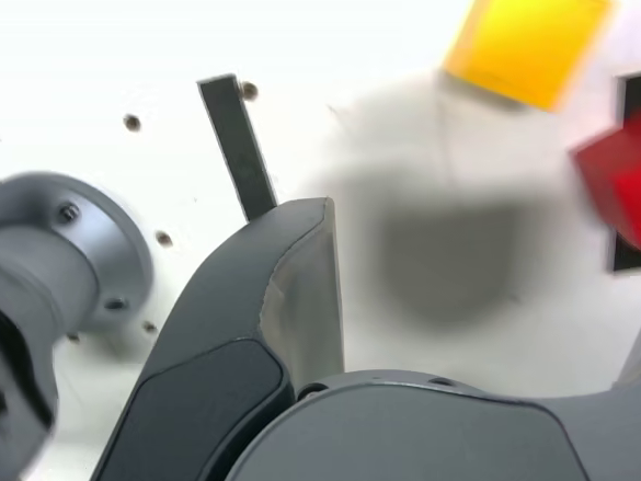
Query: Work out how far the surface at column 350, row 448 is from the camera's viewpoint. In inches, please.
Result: 2.1 in, roughly.
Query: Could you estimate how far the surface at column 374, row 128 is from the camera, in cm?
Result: That's 20.9 cm.
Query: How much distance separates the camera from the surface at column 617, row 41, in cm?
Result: Somewhere near 18.2 cm.
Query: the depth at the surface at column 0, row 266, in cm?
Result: Its depth is about 19.7 cm.
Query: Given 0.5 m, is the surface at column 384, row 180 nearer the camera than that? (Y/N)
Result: Y
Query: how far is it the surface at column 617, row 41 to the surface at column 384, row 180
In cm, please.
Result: ~11.8 cm
